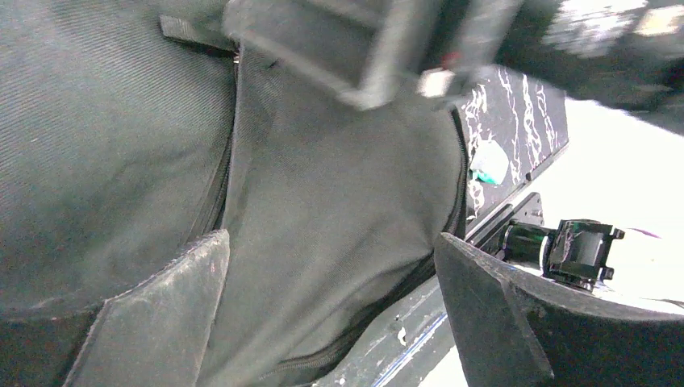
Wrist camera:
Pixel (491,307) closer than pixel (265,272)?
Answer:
yep
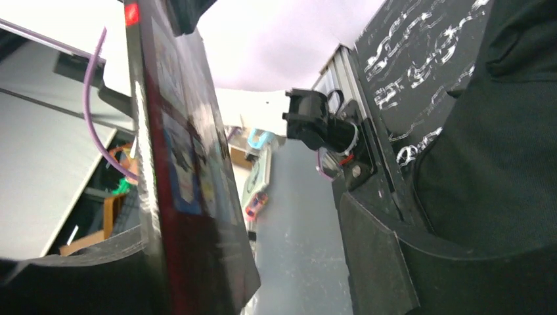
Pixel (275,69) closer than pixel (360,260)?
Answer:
nope
